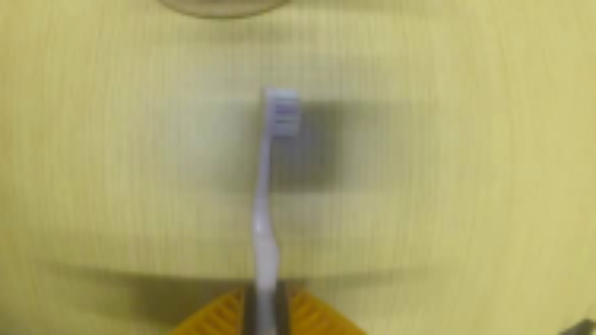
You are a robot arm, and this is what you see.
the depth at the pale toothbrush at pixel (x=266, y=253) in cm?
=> about 14.5 cm
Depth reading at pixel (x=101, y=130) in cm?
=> about 13.5 cm
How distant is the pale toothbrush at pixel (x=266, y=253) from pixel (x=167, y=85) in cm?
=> about 9.7 cm
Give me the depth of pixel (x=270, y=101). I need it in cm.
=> about 13.9 cm
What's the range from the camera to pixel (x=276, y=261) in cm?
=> about 14.6 cm
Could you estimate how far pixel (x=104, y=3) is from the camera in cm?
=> about 12.6 cm
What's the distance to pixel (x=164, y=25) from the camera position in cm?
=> about 13.3 cm
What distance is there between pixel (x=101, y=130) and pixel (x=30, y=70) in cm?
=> about 6.2 cm
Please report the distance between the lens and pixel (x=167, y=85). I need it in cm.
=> about 13.7 cm
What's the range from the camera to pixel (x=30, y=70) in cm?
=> about 12.6 cm
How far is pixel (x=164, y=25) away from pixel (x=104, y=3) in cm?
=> about 3.8 cm
